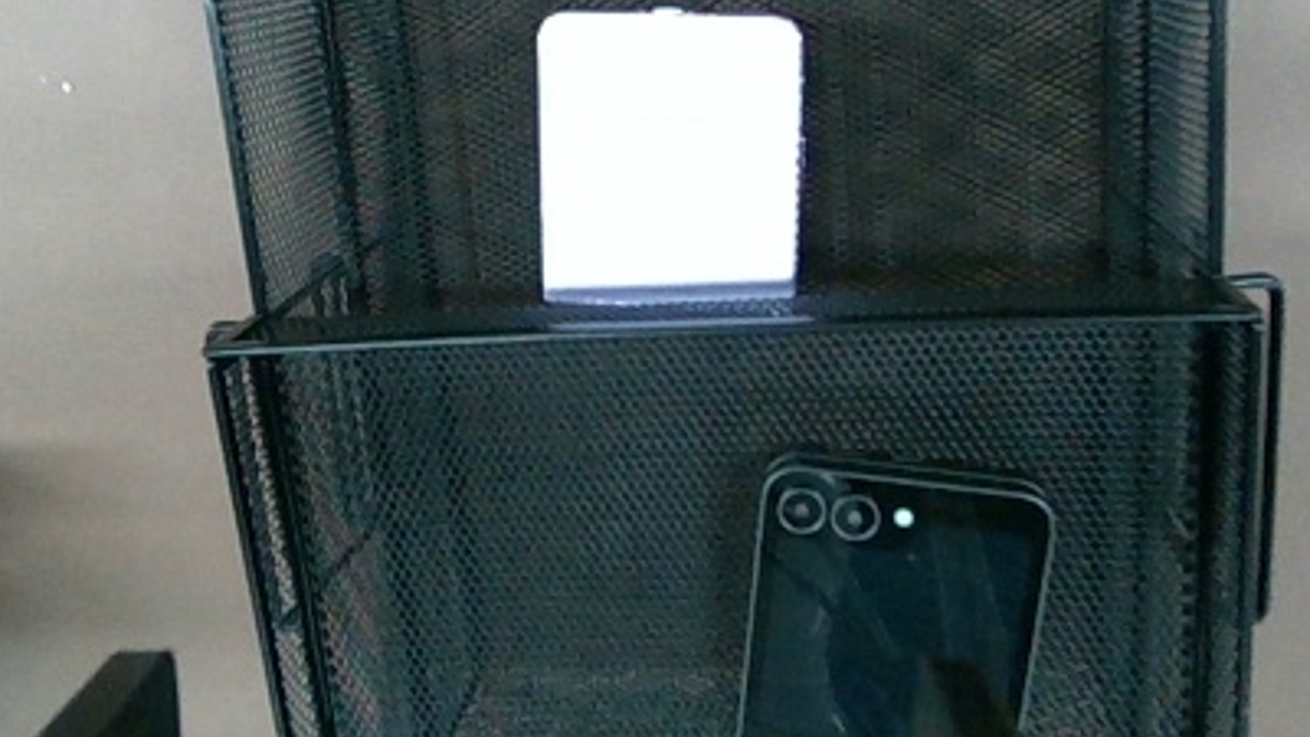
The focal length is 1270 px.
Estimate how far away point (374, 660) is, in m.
0.40
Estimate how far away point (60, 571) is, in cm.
51.8
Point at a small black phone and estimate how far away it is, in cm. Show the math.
Pixel: (885, 568)
Endpoints: (754, 602), (1037, 630)
Size in pixels = sqrt((1037 - 754)**2 + (630 - 602)**2) = 284 px
Actual size ~ 7.0 cm
Depth = focal length * actual size / size in pixels = 1270 * 7.0 / 284 = 31.3 cm
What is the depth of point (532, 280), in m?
0.46
